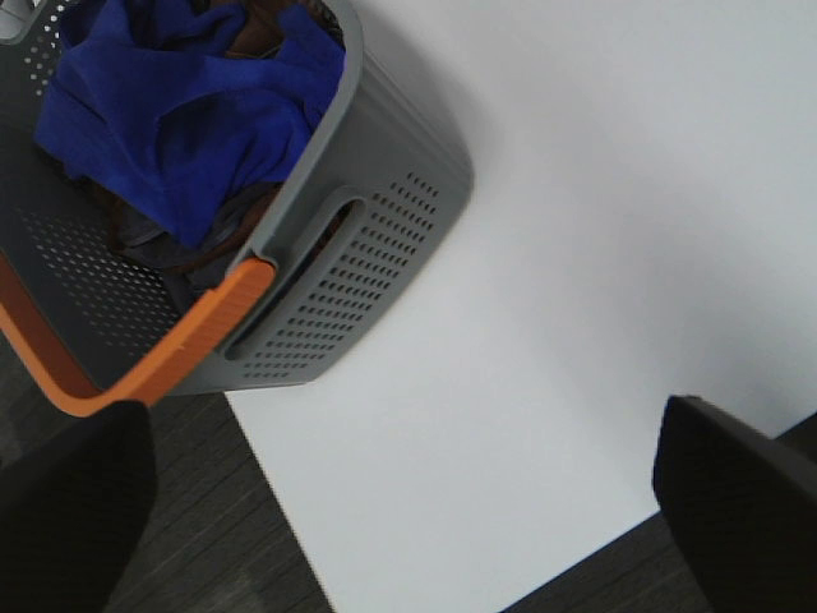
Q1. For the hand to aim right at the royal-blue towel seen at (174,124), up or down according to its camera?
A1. Shift up.

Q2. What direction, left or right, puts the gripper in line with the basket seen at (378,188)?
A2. The answer is left.

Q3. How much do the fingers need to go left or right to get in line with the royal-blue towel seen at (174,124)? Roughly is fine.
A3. My estimate is 156 mm left.

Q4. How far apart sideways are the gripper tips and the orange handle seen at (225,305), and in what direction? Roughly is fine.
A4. Maybe 83 mm left.

